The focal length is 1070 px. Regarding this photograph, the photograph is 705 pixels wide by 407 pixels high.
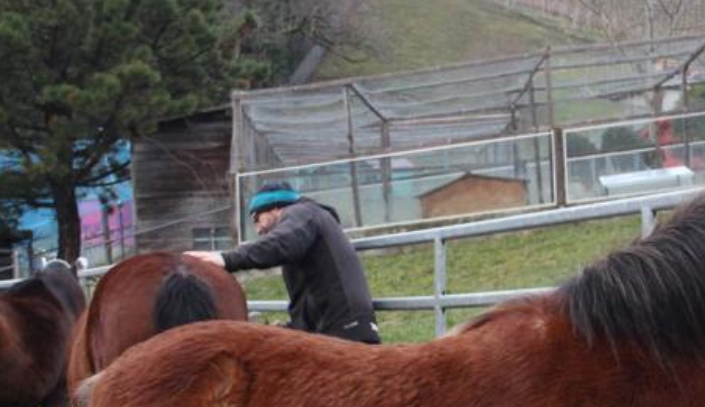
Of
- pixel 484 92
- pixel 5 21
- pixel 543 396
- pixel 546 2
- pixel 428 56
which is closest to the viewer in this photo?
pixel 543 396

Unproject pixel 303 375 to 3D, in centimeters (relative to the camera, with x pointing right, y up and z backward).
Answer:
(-13, -45, -276)

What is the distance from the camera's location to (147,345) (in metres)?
3.00

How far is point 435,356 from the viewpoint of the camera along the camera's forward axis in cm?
271

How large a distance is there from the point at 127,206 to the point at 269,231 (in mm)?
29408

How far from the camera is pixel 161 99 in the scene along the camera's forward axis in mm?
23284

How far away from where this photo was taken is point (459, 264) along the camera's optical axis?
46.0 feet

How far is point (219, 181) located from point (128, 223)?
5.50m

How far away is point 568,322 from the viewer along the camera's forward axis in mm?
2649

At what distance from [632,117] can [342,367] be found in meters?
13.1

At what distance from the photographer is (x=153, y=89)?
76.6 ft

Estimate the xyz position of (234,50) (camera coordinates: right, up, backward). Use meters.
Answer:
(-2.77, 3.62, -26.09)

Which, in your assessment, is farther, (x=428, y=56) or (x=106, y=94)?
(x=428, y=56)

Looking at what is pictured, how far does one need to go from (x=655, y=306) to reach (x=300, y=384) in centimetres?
92

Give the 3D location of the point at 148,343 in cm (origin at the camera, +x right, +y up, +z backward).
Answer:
(-57, -39, -303)

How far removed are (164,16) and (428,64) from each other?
2485 cm

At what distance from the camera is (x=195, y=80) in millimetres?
24976

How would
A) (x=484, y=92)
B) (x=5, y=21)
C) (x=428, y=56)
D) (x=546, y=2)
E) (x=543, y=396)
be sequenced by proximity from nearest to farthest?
(x=543, y=396), (x=484, y=92), (x=5, y=21), (x=428, y=56), (x=546, y=2)

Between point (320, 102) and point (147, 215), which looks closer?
point (320, 102)

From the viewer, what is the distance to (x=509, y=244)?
14300mm

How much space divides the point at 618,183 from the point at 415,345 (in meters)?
12.8

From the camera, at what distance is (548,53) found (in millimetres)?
16080

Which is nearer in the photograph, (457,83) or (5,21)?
(457,83)
